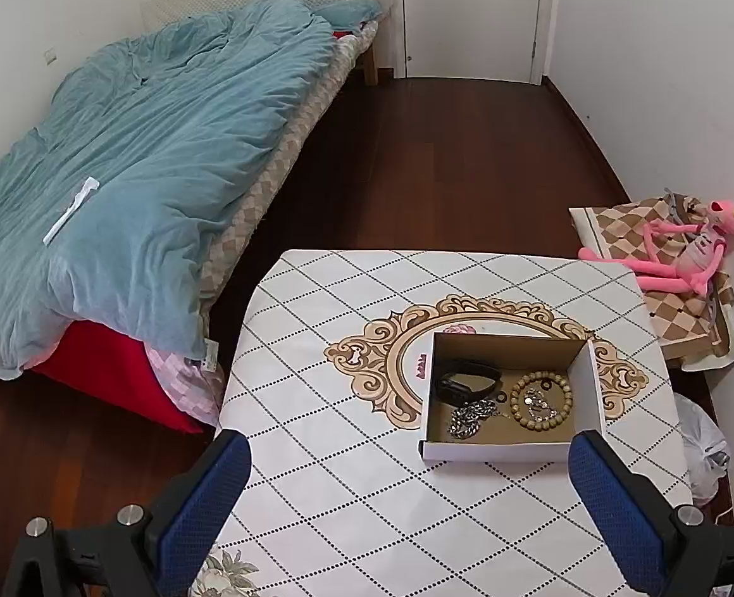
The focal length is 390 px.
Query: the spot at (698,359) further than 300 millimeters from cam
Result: yes
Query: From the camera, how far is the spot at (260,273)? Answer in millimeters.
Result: roughly 1220 millimeters
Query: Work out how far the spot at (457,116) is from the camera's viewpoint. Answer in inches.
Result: roughly 71.0 inches
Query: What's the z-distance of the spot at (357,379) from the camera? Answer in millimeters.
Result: roughly 460 millimeters
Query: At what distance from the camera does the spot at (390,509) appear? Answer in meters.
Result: roughly 0.358 meters
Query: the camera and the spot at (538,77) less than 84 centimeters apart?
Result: no
